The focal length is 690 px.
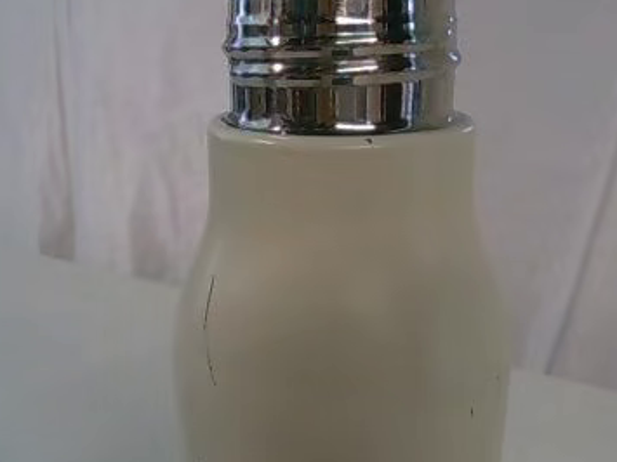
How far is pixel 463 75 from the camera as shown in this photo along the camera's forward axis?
51.6 cm

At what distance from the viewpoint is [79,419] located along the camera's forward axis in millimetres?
408

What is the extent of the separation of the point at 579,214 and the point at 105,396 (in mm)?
353

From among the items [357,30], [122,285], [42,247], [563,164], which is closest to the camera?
[357,30]

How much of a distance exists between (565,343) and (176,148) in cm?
39.3

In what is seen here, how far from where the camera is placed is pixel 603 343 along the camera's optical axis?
50.5 cm

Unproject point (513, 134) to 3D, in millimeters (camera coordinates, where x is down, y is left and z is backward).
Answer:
(-70, -150, -506)

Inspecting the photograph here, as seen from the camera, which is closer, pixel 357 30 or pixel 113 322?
pixel 357 30

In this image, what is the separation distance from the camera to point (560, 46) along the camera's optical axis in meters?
0.480

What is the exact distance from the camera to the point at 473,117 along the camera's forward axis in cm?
51.7

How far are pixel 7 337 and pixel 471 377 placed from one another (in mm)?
476

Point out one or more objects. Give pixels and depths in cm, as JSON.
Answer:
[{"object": "thermos", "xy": [344, 379], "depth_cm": 11.5}]

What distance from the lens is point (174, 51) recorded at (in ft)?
2.107

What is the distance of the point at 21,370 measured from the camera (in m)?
0.467

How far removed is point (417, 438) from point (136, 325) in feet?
1.505

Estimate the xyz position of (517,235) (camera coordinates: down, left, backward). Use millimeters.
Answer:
(4, -158, -518)

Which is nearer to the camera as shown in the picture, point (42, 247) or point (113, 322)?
point (113, 322)

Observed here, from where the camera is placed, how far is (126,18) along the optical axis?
661 mm
